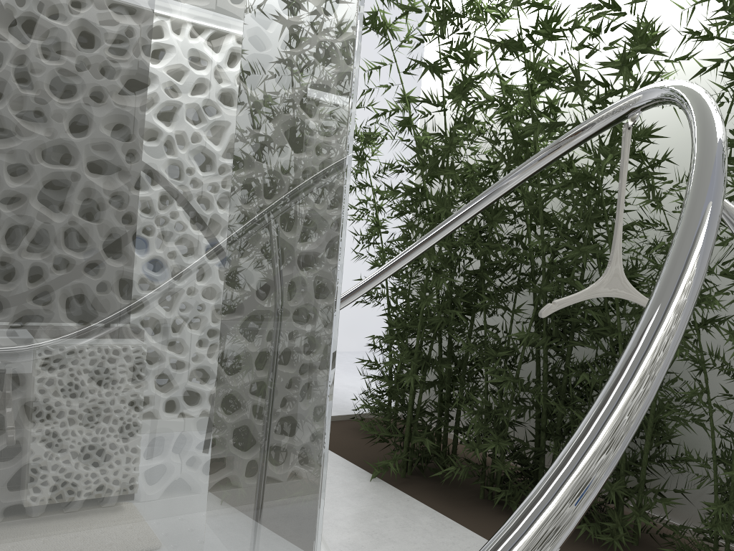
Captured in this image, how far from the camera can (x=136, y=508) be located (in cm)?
141

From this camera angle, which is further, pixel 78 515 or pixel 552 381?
pixel 552 381

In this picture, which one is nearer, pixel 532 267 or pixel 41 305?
pixel 41 305

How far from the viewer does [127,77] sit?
1340 millimetres

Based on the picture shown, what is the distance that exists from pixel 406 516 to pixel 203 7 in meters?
3.02

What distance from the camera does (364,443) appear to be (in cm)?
518

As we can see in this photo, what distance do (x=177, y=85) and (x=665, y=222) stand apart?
3.50m

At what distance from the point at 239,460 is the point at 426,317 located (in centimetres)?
295

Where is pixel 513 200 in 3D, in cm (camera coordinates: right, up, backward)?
(98, 50, -424)

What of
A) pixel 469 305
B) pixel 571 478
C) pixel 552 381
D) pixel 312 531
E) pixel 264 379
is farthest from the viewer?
pixel 469 305

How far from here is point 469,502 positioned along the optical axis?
13.3 feet

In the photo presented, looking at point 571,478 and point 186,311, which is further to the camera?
point 186,311

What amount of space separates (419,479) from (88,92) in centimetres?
372

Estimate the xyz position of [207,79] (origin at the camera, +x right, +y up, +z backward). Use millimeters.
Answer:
(-360, 441, -1436)

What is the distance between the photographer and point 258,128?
151 centimetres

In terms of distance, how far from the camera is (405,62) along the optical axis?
10.3 meters

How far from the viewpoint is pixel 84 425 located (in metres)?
1.34

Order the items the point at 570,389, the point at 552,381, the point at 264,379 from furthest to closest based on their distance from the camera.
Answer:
the point at 552,381, the point at 570,389, the point at 264,379

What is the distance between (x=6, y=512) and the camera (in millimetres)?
1265

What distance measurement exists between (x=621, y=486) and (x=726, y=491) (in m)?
0.50

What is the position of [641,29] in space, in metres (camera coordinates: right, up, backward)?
(1.48, 1.32, -3.42)

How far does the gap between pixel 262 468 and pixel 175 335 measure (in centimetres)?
41

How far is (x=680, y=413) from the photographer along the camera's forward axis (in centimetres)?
320
